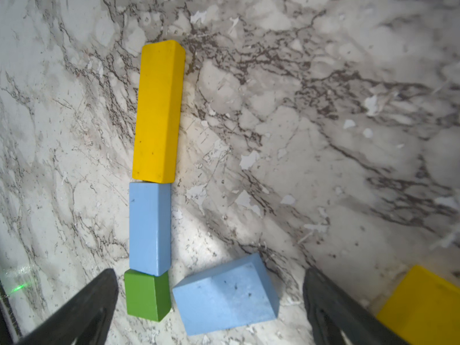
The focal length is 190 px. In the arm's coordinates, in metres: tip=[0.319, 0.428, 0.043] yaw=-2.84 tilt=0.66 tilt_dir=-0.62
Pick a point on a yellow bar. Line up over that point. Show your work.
Yellow bar: at (162, 65)
Where the gripper would land: (224, 261)
Error right in the image ≈ -0.042 m
Error up in the image ≈ 0.119 m
Image right, in the arm's axes = (cos(yaw), sin(yaw)) = (cos(-2.84), sin(-2.84)) = (-0.955, -0.297)
Image up, in the arm's axes = (-sin(yaw), cos(yaw)) = (0.297, -0.955)
Move = error right × image right + error up × image up = -0.042 × (-0.955, -0.297) + 0.119 × (0.297, -0.955) = (0.075, -0.101) m
Target = tip + move = (0.319, 0.428) + (0.075, -0.101) = (0.394, 0.327) m
Distance to move = √(0.075² + (-0.101)²) = 0.126 m
Lined up before the move (within 0.02 m)? 0.126 ≥ 0.02, so no
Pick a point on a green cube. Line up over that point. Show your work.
Green cube: at (147, 289)
Where the gripper would land: (224, 261)
Error right in the image ≈ -0.056 m
Error up in the image ≈ -0.026 m
Image right, in the arm's axes = (cos(yaw), sin(yaw)) = (cos(-2.84), sin(-2.84)) = (-0.955, -0.297)
Image up, in the arm's axes = (-sin(yaw), cos(yaw)) = (0.297, -0.955)
Move = error right × image right + error up × image up = -0.056 × (-0.955, -0.297) + (-0.026) × (0.297, -0.955) = (0.046, 0.041) m
Target = tip + move = (0.319, 0.428) + (0.046, 0.041) = (0.365, 0.469) m
Distance to move = √(0.046² + 0.041²) = 0.062 m
Lined up before the move (within 0.02 m)? 0.062 ≥ 0.02, so no
